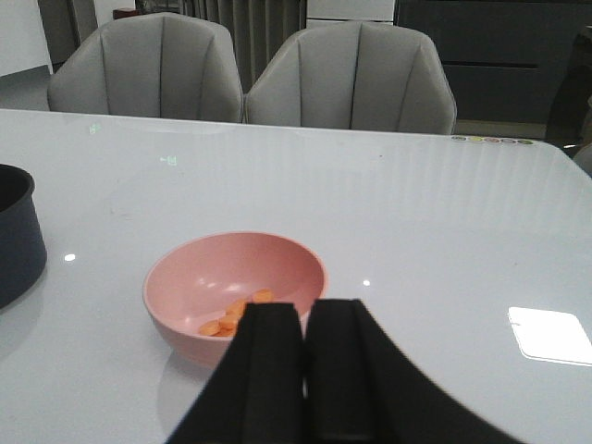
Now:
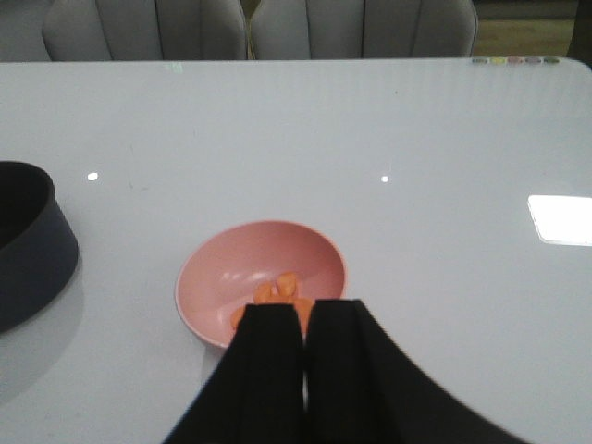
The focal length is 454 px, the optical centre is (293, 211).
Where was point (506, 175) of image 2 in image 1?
[486, 225]
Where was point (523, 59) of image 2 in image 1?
[499, 140]
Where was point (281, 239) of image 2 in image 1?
[261, 253]
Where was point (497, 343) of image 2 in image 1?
[482, 369]
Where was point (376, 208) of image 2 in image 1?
[359, 244]
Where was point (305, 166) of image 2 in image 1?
[290, 206]
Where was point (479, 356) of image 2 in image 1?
[463, 380]
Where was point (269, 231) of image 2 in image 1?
[249, 244]
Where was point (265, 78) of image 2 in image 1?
[257, 137]
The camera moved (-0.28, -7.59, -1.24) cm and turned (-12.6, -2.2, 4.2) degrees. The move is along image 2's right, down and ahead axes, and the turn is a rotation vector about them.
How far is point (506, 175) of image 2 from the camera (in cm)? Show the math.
Same point in image 1: (486, 225)
Lens distortion: small
Corrected for the turn = (486, 225) rotated by (12.6, 2.2, -4.2) degrees = (508, 108)
Shift in y = 108 - 175 = -67 px
Pixels from centre = 108 - 211 = -103 px
Depth = (focal length * move down - pixels from centre * move ahead) / shift = (454 * (-7.59) - (-103) * (-1.24)) / (-67) = (-3445.86 - 127.72) / (-67) = -3573.58 / (-67) = 53.3 cm
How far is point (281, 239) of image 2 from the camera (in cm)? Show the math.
Same point in image 1: (261, 253)
Lens distortion: small
Corrected for the turn = (261, 253) rotated by (12.6, 2.2, -4.2) degrees = (278, 154)
Shift in y = 154 - 239 = -85 px
Pixels from centre = 154 - 211 = -57 px
Depth = (focal length * move down - pixels from centre * move ahead) / shift = (454 * (-7.59) - (-57) * (-1.24)) / (-85) = (-3445.86 - 70.68) / (-85) = -3516.54 / (-85) = 41.4 cm
